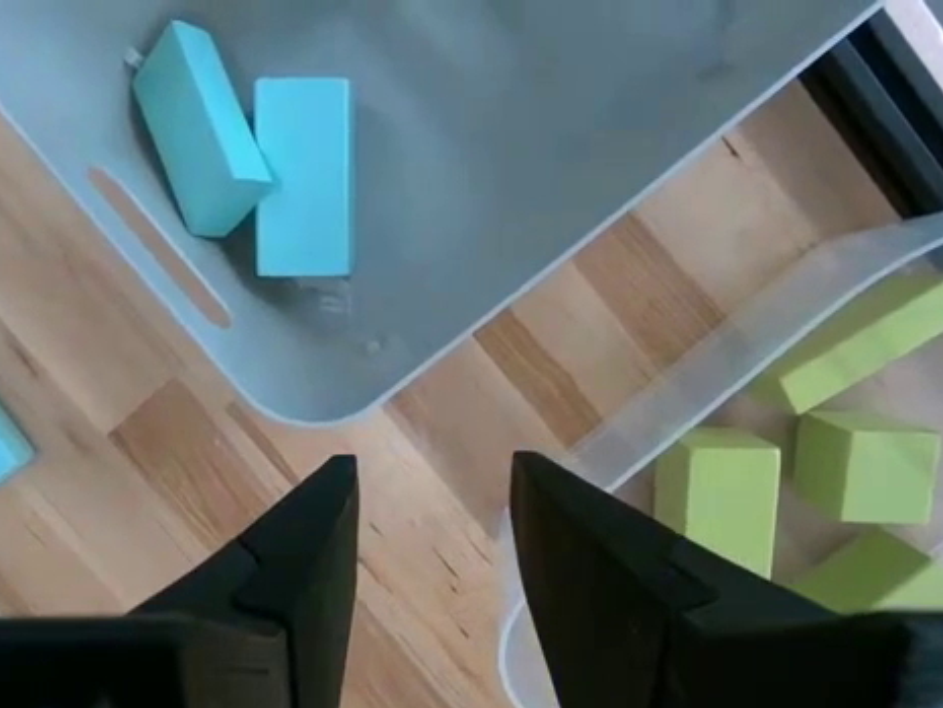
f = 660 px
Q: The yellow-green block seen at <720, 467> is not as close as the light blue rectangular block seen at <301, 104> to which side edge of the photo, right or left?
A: Left.
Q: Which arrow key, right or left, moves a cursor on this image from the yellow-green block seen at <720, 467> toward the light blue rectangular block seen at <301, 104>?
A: Left.
